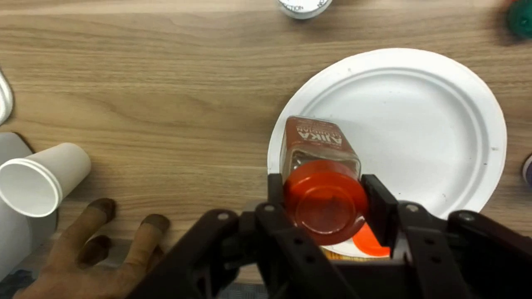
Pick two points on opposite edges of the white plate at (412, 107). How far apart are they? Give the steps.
Actual size ≈ 19.8 cm
Edges: (292, 97), (505, 153)
Size in pixels = √((505 − 292)² + (153 − 97)²) = 220 px
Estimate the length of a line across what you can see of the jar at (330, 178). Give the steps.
Actual size ≈ 4.1 cm
Edges: (283, 183), (360, 175)
Size in pixels = √((360 − 283)² + (183 − 175)²) = 77 px
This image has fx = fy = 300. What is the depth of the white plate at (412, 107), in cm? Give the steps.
Distance from the camera = focal length × actual size ÷ size in pixels = 300 × 19.8 ÷ 220 = 27.0 cm
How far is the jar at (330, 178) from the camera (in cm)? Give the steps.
Distance from the camera = focal length × actual size ÷ size in pixels = 300 × 4.1 ÷ 77 = 16.0 cm
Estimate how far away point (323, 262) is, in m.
0.087
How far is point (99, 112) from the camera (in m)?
0.322
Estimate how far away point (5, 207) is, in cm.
30.2
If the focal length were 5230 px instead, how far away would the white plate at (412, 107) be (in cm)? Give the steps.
Distance from the camera = focal length × actual size ÷ size in pixels = 5230 × 19.8 ÷ 220 = 470.7 cm
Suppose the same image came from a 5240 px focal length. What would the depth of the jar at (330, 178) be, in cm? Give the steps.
Distance from the camera = focal length × actual size ÷ size in pixels = 5240 × 4.1 ÷ 77 = 279.0 cm
